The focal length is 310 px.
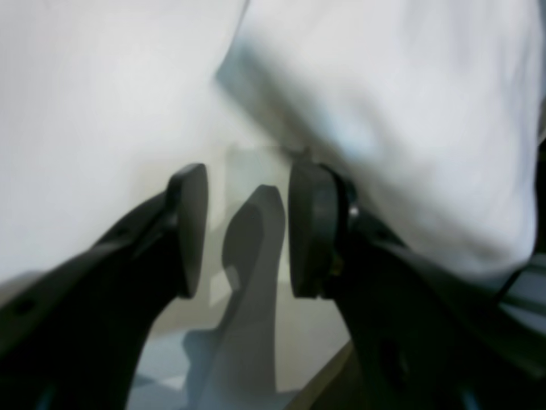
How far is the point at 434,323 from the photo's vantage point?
0.061 meters

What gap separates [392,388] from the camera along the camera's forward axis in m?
0.073

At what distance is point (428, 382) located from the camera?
63mm

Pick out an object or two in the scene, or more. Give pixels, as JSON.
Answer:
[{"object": "shirt", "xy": [401, 113]}]

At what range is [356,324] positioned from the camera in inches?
3.43

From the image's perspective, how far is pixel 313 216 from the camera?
0.087 meters

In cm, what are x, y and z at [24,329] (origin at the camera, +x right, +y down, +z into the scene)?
(-4.2, 2.1, 5.0)

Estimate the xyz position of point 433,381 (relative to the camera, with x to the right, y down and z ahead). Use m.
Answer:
(0.031, 0.035, 0.061)

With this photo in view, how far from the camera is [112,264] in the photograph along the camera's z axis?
0.069 meters

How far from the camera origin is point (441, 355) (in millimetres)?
59

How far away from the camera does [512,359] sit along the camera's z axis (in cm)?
4.7
